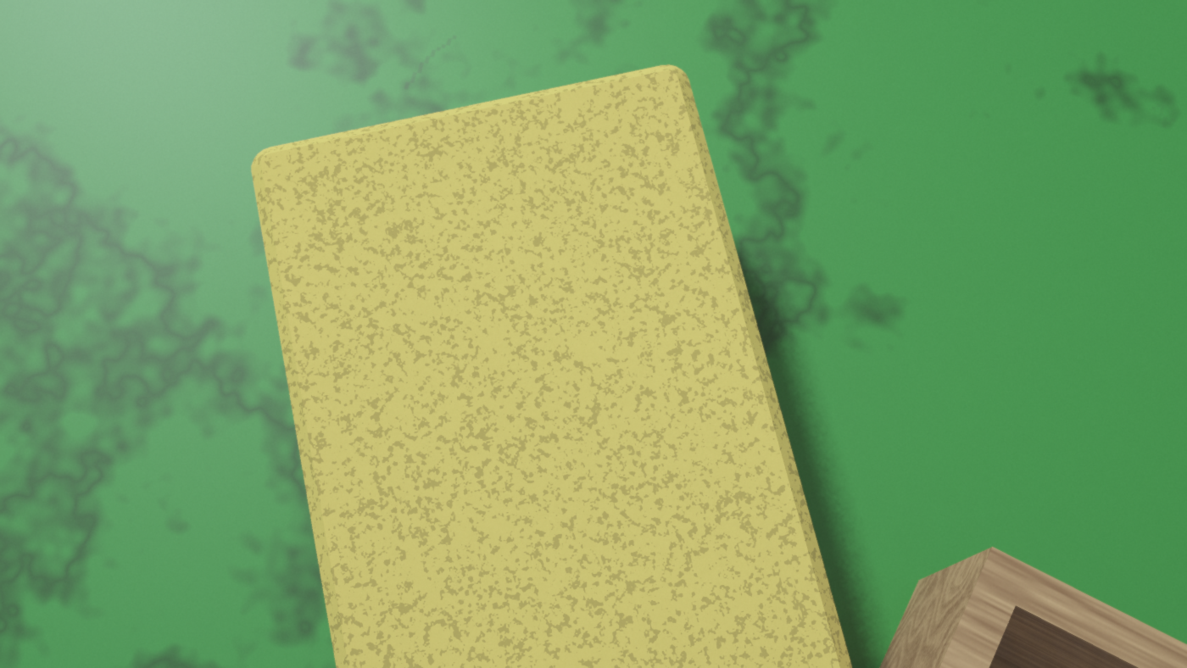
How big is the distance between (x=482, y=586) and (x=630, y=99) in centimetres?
7.8

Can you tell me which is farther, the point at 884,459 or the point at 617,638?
the point at 884,459

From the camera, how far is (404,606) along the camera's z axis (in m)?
0.186

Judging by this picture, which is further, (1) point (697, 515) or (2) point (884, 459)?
(2) point (884, 459)

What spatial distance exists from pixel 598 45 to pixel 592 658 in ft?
0.401

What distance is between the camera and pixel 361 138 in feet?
0.678

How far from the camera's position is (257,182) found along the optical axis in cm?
20.6

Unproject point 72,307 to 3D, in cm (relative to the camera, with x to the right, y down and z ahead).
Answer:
(-9.4, -0.5, 24.0)

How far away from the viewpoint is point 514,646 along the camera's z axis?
0.185m

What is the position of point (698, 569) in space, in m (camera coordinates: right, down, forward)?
(0.015, 0.033, 0.188)

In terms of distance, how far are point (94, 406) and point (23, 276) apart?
29 millimetres

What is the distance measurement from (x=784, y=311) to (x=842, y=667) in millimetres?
75

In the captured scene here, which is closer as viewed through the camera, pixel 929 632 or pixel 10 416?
pixel 929 632

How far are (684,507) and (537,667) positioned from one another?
0.030 metres

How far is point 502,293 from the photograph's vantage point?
199 mm

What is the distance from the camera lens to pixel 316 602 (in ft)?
0.739

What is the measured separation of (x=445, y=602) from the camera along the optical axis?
0.612 feet

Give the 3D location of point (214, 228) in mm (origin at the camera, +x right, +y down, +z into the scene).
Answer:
(-69, -19, 244)

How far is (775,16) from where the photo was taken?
0.842 ft

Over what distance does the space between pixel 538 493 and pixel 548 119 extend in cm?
5.9

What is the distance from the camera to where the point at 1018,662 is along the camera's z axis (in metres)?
0.216
